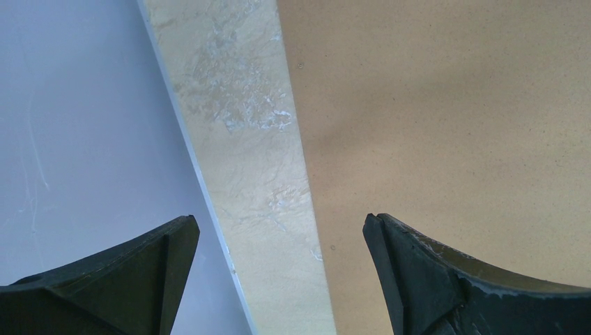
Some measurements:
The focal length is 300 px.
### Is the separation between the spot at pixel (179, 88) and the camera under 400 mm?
Yes

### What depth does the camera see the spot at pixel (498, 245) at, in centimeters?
24.3 cm

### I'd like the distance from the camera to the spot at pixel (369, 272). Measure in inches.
11.4 in

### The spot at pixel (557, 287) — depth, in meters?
0.063 m

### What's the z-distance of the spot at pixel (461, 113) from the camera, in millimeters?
230 mm

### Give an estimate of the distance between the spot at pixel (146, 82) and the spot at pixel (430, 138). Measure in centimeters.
30.1 cm

